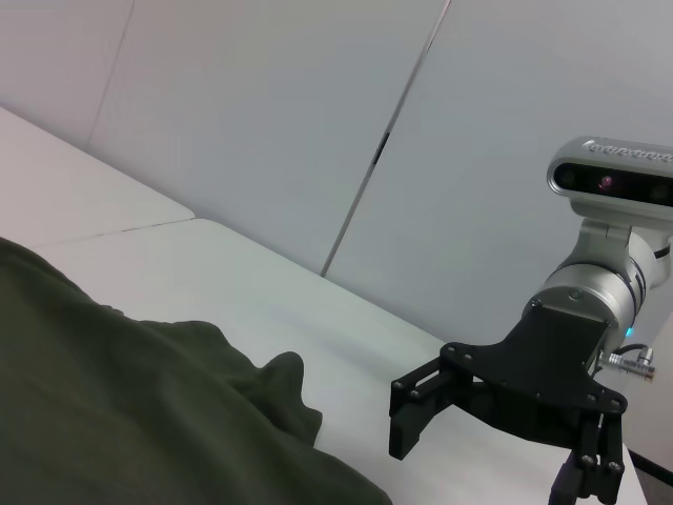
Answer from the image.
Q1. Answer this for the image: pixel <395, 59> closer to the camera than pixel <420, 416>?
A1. No.

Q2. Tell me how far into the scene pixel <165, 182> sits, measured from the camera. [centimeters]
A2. Approximately 82.2 cm.

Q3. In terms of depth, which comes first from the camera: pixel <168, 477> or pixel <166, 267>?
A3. Pixel <168, 477>.

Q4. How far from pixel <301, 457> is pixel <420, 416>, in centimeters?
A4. Approximately 8.7 cm.

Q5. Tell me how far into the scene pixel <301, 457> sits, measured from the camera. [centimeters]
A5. Approximately 37.9 cm.

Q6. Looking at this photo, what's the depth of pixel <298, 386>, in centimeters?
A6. Approximately 47.5 cm.

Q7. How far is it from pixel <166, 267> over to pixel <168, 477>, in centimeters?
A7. Approximately 29.3 cm.

